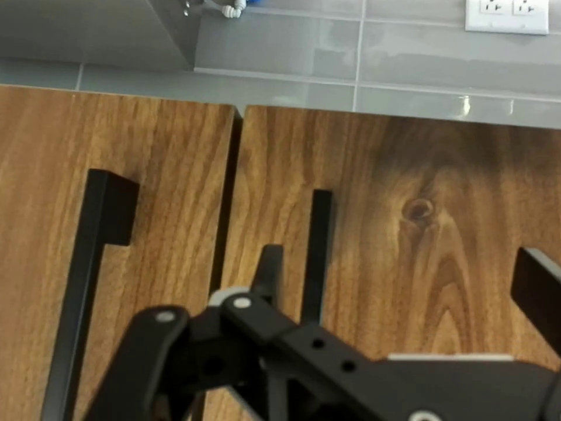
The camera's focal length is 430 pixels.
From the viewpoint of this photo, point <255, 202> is 225 mm away.
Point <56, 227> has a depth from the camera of 252 mm.
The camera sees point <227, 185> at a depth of 230 mm.
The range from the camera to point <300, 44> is 623 mm.
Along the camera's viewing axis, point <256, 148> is 229 mm out.
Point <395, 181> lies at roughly 219 mm from the camera.
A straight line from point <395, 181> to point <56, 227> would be 189 mm long.
